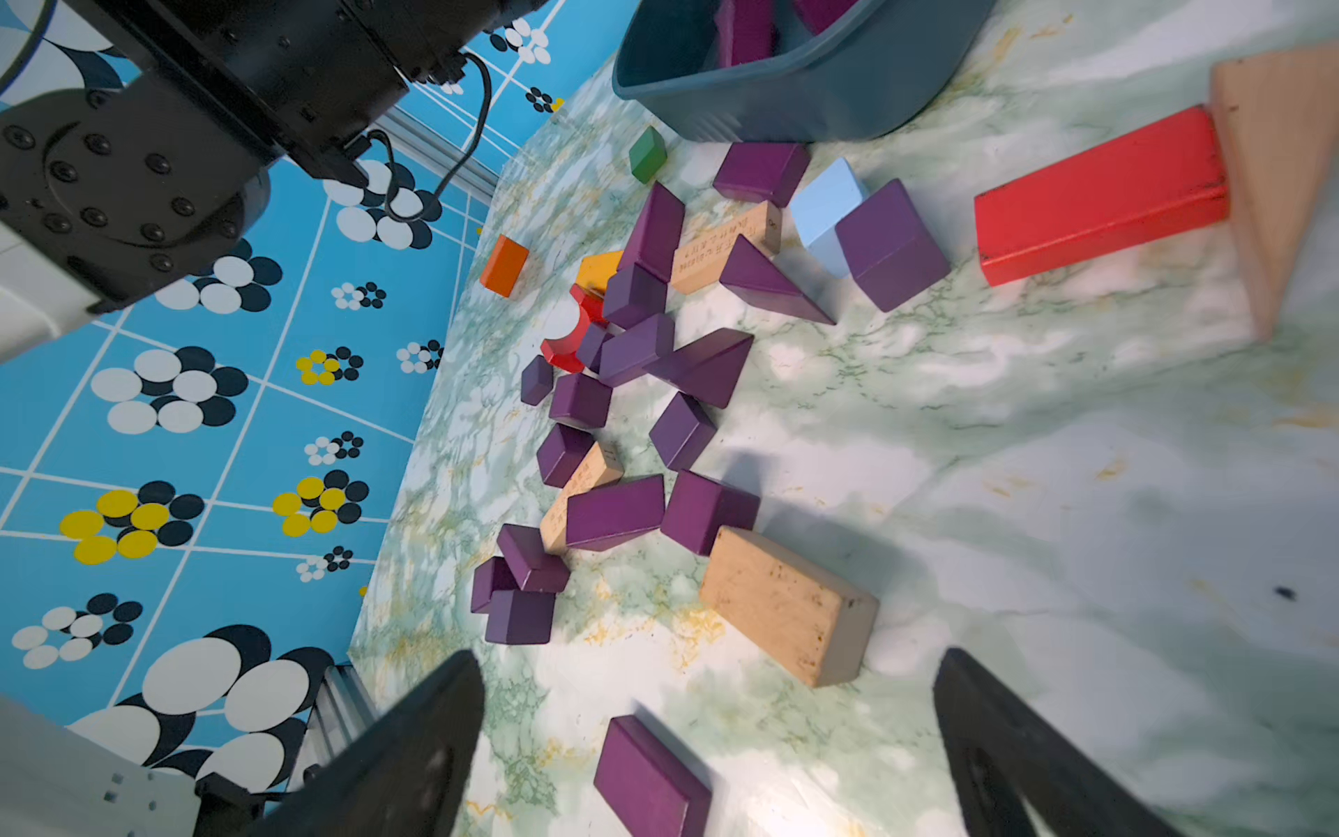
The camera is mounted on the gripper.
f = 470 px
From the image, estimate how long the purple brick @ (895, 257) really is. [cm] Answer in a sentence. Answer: The physical length of the purple brick @ (895, 257) comes to roughly 4.0 centimetres.
